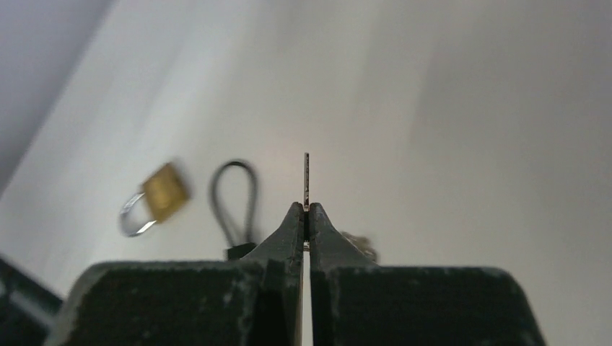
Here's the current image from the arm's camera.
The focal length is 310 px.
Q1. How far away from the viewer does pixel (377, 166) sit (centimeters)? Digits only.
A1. 31.5

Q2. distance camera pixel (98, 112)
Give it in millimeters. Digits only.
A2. 521

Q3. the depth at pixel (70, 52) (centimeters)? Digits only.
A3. 64.6

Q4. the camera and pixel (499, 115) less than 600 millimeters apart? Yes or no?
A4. Yes.

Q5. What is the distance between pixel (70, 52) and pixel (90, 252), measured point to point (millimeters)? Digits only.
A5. 475

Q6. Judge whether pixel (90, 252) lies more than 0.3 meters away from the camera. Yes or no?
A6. Yes.

